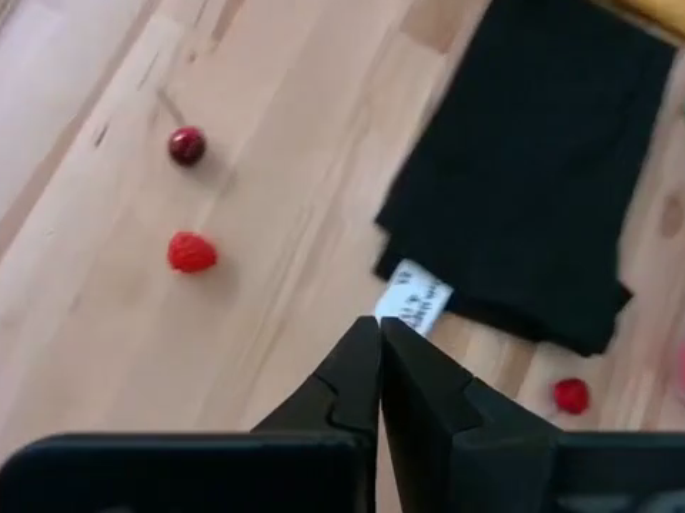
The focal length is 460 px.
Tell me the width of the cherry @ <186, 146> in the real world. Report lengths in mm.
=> approx. 21 millimetres
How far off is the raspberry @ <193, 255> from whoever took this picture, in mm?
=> approx. 251 millimetres
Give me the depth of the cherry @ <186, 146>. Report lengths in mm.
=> approx. 259 millimetres
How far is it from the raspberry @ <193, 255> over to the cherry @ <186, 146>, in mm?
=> approx. 63 millimetres
